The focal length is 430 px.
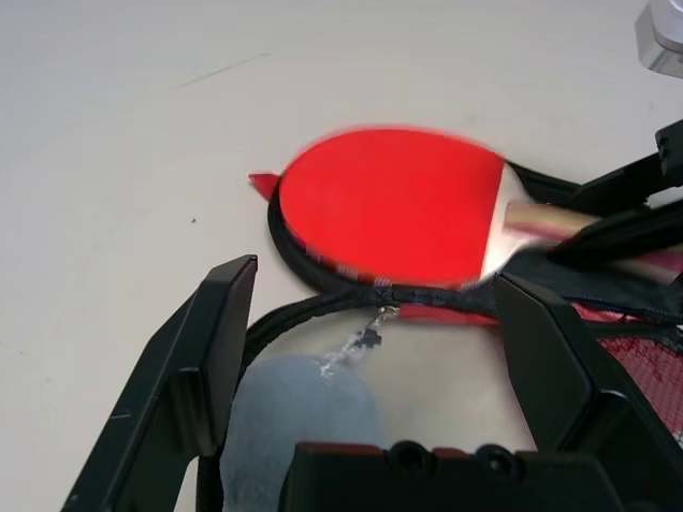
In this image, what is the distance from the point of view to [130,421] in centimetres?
6.8

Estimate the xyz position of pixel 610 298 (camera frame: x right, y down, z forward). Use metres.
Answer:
(0.151, 0.024, 0.237)

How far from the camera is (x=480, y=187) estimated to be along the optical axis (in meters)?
0.287

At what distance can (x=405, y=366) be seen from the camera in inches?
9.00

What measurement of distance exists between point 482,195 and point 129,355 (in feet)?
0.775

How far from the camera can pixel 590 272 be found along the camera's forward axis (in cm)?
25.1

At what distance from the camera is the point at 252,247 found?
0.273 m

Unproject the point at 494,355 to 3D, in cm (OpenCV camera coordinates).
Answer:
(8.3, 5.4, 23.0)

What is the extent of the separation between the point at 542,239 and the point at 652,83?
253 millimetres

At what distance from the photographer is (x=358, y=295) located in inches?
9.16

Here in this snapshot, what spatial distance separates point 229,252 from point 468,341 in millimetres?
155

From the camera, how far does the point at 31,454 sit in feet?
0.662

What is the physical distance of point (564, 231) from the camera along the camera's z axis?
258 millimetres

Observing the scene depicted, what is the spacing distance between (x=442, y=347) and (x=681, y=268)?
14.6 centimetres

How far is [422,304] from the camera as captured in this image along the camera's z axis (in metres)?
0.230

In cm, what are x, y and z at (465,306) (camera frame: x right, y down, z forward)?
(6.7, 2.7, 22.9)
